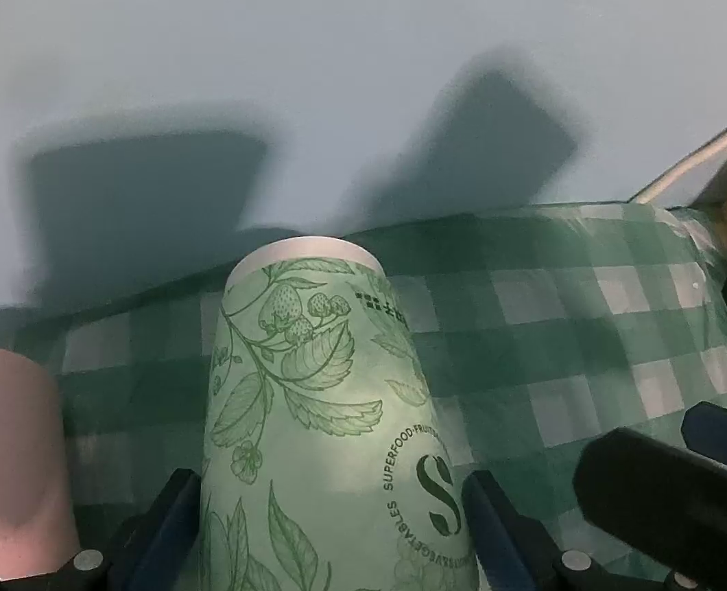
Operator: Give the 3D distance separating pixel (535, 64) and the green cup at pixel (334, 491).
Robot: About 16.1 cm
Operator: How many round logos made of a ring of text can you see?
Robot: There is one round logo with text around it.
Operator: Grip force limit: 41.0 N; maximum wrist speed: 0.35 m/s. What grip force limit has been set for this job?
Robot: The grip force limit is 41.0 N.
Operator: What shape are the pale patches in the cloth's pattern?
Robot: They are roughly square, as part of a checked pattern.
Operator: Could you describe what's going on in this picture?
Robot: A pale green container printed with leaves and berries sits between the dark fingers of a gripper, above a green and white checked cloth. Part of a pink object shows at the left edge, and soft shadows fall on a plain pale blue-grey surface behind.
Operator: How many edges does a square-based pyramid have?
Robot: A square-based pyramid has eight edges.
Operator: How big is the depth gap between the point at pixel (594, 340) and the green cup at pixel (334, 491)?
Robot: About 11.0 cm
